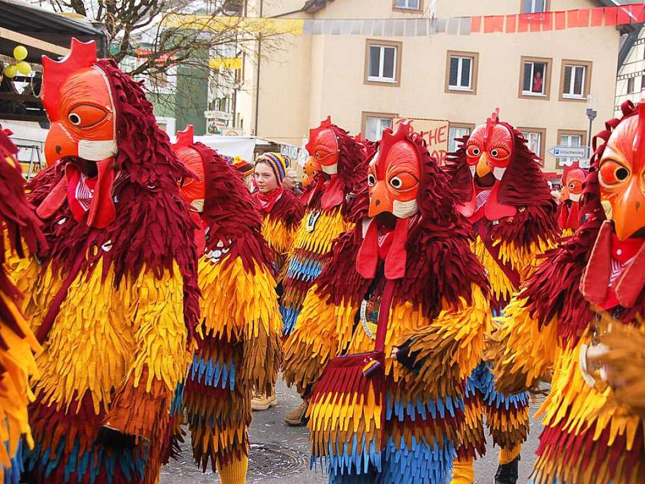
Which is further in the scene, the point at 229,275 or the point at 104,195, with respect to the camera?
the point at 229,275

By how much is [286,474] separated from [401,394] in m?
2.23

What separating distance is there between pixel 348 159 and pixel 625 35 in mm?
25975

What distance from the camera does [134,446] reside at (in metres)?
2.74

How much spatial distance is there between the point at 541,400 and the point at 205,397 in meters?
4.32

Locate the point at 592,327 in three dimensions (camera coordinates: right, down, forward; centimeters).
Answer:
(87, 27, 234)

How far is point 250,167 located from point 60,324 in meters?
6.54

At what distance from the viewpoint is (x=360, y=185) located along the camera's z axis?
15.0 ft

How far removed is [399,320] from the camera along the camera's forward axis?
3219 millimetres

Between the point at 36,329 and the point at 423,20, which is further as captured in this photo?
the point at 423,20

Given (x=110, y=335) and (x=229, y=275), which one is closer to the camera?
(x=110, y=335)

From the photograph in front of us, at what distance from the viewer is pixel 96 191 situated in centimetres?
279

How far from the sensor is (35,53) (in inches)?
270

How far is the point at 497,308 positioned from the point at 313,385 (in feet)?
6.00

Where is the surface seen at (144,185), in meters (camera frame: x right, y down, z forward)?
(-0.69, -0.22, 2.84)

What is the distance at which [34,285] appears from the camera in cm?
285

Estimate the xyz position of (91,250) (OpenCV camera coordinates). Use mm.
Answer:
(-888, 34, 2793)

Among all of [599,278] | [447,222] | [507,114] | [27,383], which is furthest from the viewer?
[507,114]

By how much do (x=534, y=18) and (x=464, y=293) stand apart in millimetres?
11444

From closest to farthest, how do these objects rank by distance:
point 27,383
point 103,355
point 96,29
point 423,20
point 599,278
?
point 27,383 → point 599,278 → point 103,355 → point 96,29 → point 423,20

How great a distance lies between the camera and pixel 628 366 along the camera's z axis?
175 cm

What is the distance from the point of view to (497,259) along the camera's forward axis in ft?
16.2

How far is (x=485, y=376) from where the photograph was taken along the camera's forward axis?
466cm
